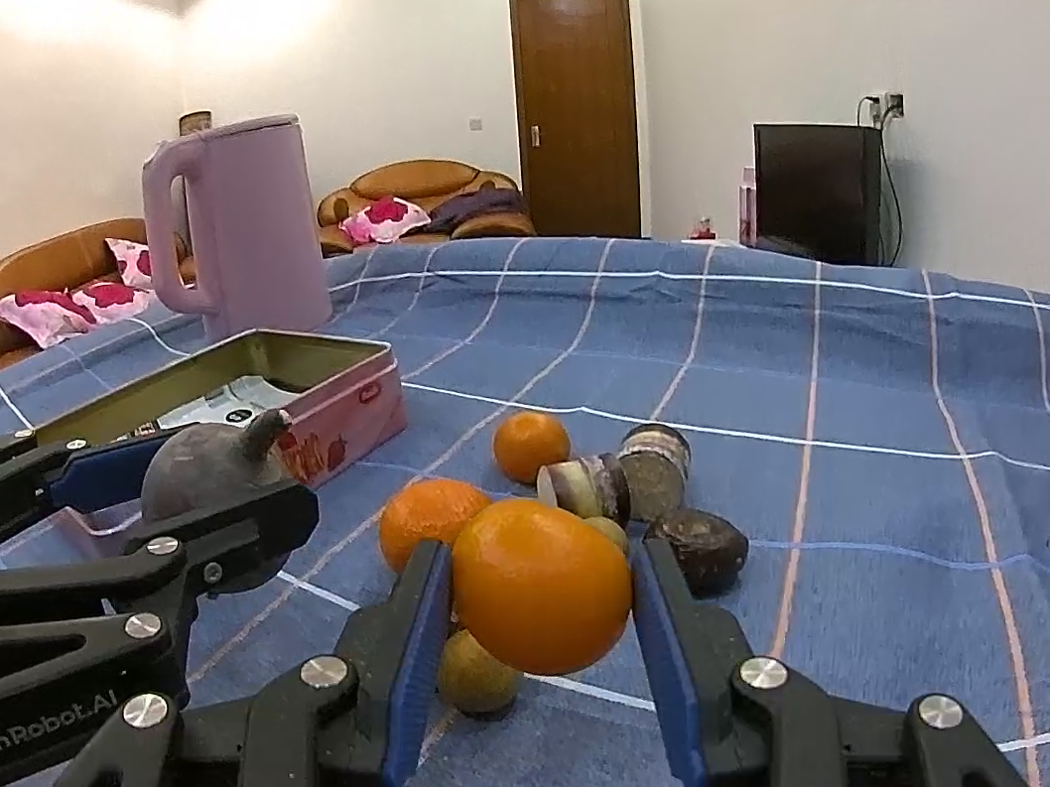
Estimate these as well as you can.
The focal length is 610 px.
(1) Taking error as where the robot ended minus where it should be, in image x increasing rightward: if it should be at the yellow-green fruit at <477, 684> but ended at the dark fruit at <709, 549>, is the error negative or positive?
Solution: positive
(2) By the rule that equal-sized things look smaller with distance, which of two equal-sized objects at these positions would seem smallest, the dark fruit at <709, 549> or the orange at <543, 590>?
Solution: the dark fruit
(3) If a spotlight sweeping sideways lit the dark fruit at <709, 549> first and then the dull purple fruit at <207, 464>, which way was it moving, right or left?
Solution: left
(4) In a left-right flipped copy of this picture, which side would the orange at <543, 590> be on relative to the dull purple fruit at <207, 464>, left or right?
Solution: left
(5) A laser rangefinder at the camera fires one pulse that strikes both the dark fruit at <709, 549> and the orange at <543, 590>. Does the reflection off the dark fruit at <709, 549> come back later?
Solution: yes
